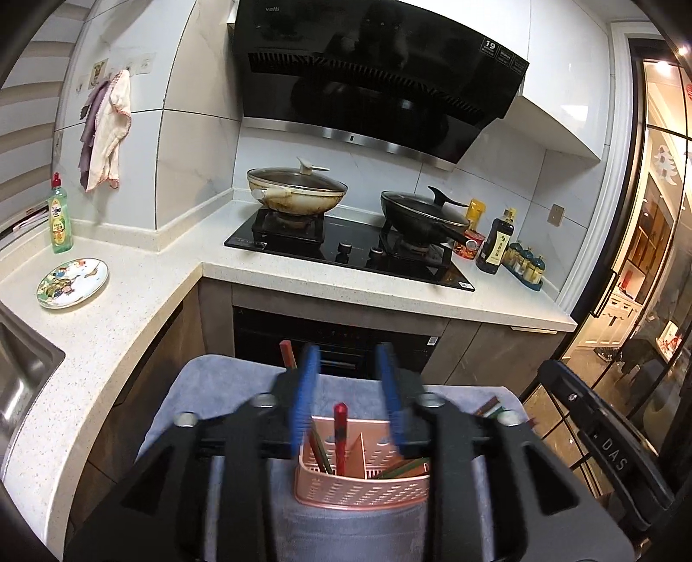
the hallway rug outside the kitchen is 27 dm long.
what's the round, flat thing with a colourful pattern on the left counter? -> it's a decorated plate.
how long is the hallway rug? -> 27 dm
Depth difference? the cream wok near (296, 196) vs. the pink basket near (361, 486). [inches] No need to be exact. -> 19
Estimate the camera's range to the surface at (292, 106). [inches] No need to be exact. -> 32
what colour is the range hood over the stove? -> the range hood is black.
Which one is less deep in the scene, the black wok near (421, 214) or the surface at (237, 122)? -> black wok near (421, 214)
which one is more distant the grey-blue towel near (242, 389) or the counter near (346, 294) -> counter
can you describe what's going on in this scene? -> it's a kitchen with a pale speckled counter, a black stove holding two lidded pans, and a dark range hood above. in front, a pair of gripper jaws hangs over a plastic basket with some utensils in it, resting on a cloth-covered surface. there's a patterned plate and a green bottle on the left, and a glass door on the right.
